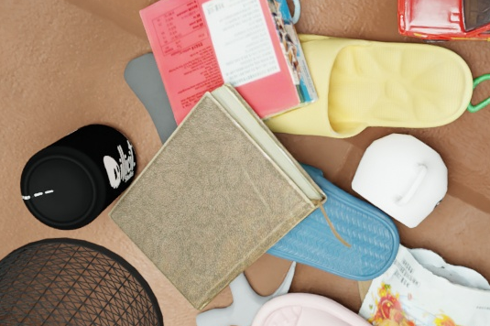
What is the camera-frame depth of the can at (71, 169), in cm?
82.8
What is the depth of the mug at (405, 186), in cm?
82.4
